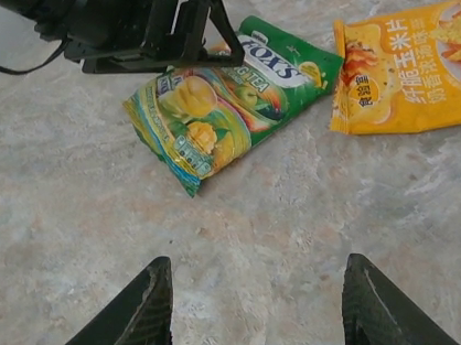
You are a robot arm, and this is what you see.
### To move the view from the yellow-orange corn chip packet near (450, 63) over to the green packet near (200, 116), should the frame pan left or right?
Left.

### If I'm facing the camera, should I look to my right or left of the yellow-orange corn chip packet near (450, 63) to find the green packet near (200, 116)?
Right.

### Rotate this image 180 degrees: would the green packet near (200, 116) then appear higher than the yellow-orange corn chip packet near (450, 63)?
Yes.

